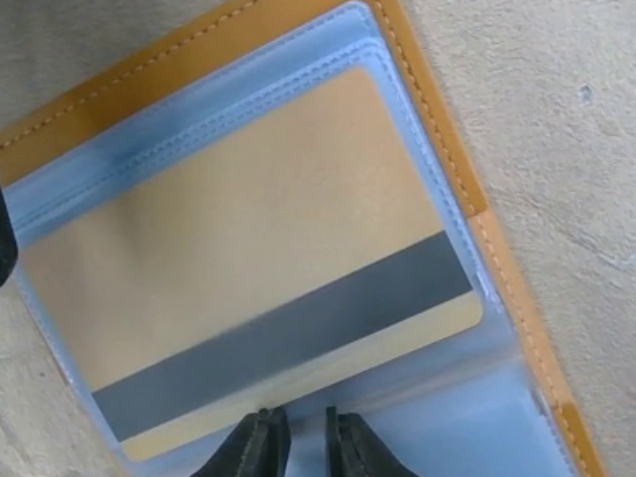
1. Report the point-to-point distance between point (382, 453) and point (172, 207).
[a] 10.9 centimeters
[b] 6.7 centimeters
[b] 6.7 centimeters
2. Measure how far point (56, 269) and point (630, 407) are from each other.
[a] 23.4 centimeters
[b] 12.4 centimeters
[b] 12.4 centimeters
3. Distance of point (382, 453) from the lens?
[a] 11.0 centimeters
[b] 5.5 centimeters
[c] 43.9 centimeters
[d] 22.0 centimeters
[a] 11.0 centimeters
4. Camera-to-point (56, 269) range?
[a] 7.9 centimeters
[b] 15.4 centimeters
[c] 30.0 centimeters
[d] 58.6 centimeters
[b] 15.4 centimeters
5. Where along the depth axis is point (281, 123), counting from the camera?
[a] 13.9 centimeters
[b] 7.2 centimeters
[c] 1.9 centimeters
[d] 3.7 centimeters
[a] 13.9 centimeters
6. How much distance lies between point (549, 122) and point (182, 294), point to point?
[a] 8.1 centimeters
[b] 12.0 centimeters
[a] 8.1 centimeters
